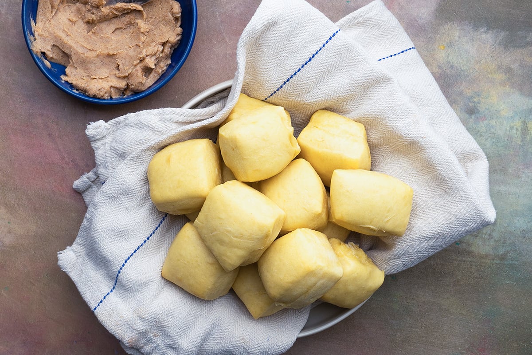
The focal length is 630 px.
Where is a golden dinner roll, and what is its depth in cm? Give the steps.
Position in the image: (237, 223)
Edges: (234, 268), (240, 182)
Span in the image = √((240 − 234)² + (268 − 182)²) = 86 px
True span ≈ 6.2 cm
Depth = focal length × true span / span in the image = 630 × 6.2 / 86 = 45.4 cm
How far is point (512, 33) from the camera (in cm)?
56.7
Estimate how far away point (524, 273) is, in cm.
56.5
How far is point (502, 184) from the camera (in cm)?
56.4
